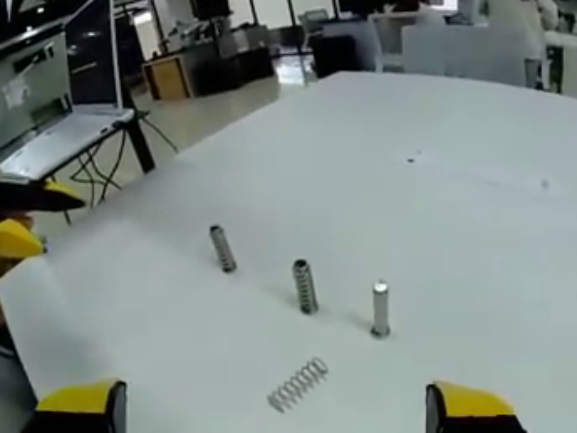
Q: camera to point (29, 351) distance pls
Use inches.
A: 13.0
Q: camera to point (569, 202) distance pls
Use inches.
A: 15.1
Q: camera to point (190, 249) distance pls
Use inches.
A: 17.8
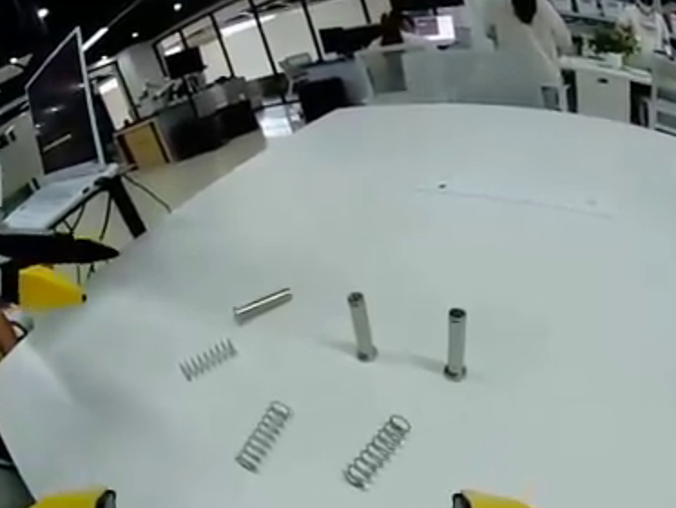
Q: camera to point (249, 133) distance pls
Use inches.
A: 200.6
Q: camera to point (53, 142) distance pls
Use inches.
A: 22.4
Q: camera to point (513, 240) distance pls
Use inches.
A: 15.7
